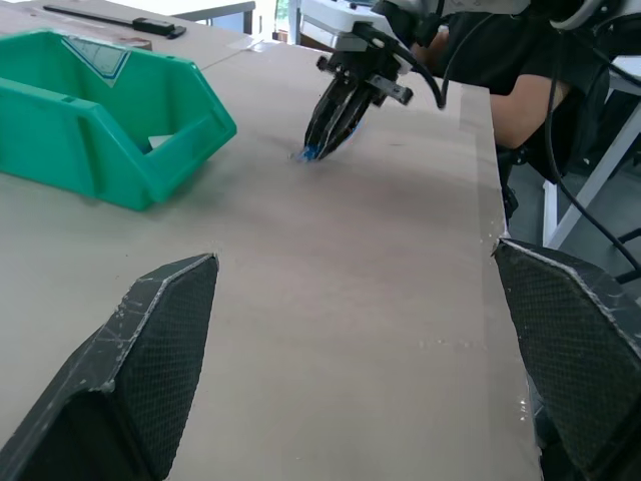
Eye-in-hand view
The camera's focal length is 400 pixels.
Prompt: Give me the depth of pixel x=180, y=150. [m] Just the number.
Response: 0.285

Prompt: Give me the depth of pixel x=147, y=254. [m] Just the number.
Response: 0.242

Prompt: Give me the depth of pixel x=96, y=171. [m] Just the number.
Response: 0.266

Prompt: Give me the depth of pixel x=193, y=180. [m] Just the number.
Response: 0.313

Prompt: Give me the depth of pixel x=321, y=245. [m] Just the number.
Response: 0.268

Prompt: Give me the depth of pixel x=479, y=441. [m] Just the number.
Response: 0.172

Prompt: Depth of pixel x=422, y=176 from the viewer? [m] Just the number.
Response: 0.362

